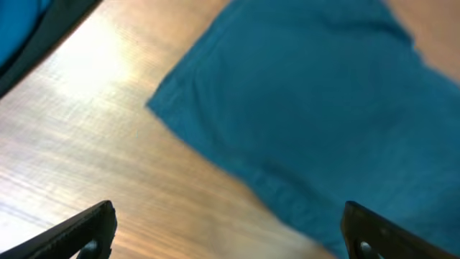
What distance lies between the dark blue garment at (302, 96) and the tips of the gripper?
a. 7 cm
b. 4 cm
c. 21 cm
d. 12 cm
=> c. 21 cm
